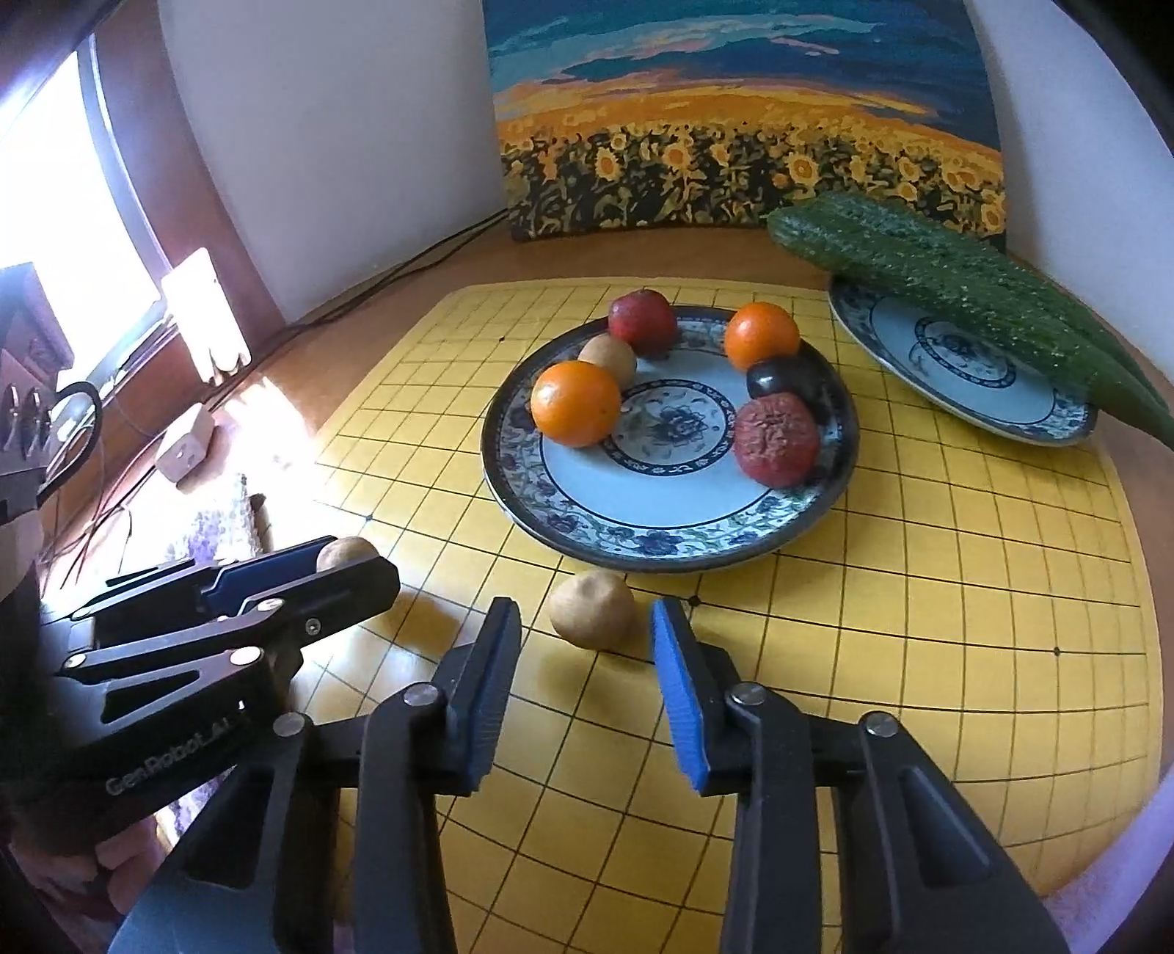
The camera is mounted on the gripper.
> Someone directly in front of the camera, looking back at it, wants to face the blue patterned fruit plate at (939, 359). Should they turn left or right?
left
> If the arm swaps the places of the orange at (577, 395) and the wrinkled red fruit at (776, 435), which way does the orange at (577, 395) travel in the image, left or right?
right
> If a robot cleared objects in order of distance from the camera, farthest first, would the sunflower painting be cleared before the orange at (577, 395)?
yes
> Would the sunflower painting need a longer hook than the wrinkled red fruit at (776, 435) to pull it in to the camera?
yes
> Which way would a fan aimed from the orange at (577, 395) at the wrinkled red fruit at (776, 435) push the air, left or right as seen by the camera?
right
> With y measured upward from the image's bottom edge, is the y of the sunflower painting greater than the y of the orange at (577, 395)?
yes
